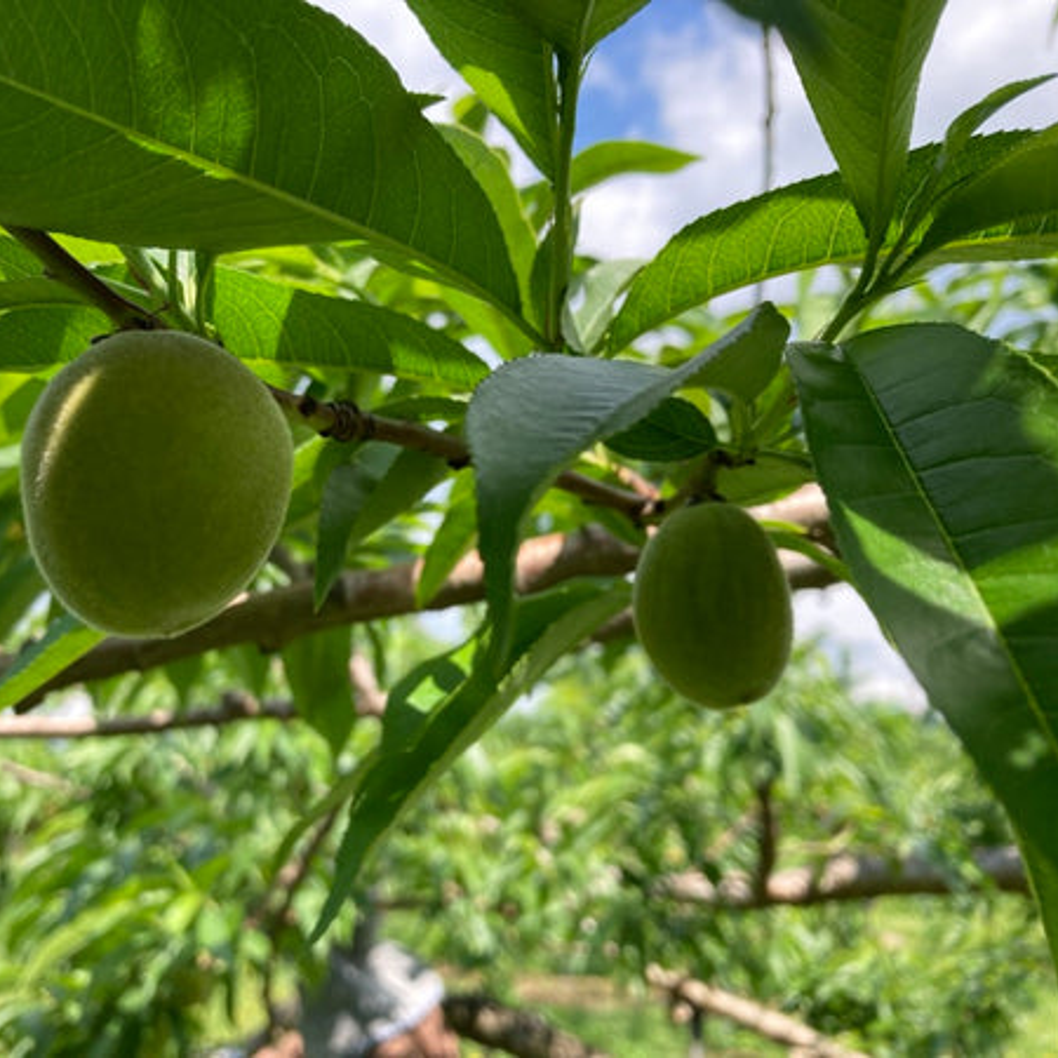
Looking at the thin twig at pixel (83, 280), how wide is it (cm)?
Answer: Side to side, the width of the thin twig at pixel (83, 280) is about 0.3 cm.
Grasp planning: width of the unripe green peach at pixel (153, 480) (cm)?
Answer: A gripper closing on the unripe green peach at pixel (153, 480) needs an opening of about 3.5 cm.
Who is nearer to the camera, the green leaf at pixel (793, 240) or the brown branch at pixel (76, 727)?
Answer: Between the brown branch at pixel (76, 727) and the green leaf at pixel (793, 240), the nearer to the camera turns out to be the green leaf.
